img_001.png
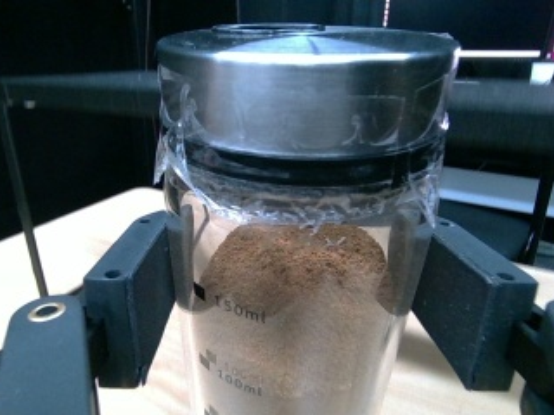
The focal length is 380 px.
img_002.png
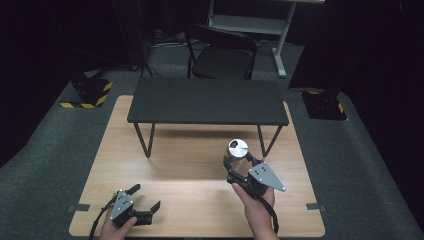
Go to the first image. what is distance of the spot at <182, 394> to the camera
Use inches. Maybe 9.4 inches.
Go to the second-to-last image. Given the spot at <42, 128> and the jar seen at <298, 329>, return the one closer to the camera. The jar seen at <298, 329> is closer to the camera.
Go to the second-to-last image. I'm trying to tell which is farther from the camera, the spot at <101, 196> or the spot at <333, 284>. The spot at <101, 196>, it's more distant.
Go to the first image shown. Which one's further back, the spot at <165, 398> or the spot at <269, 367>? The spot at <165, 398>, by depth.
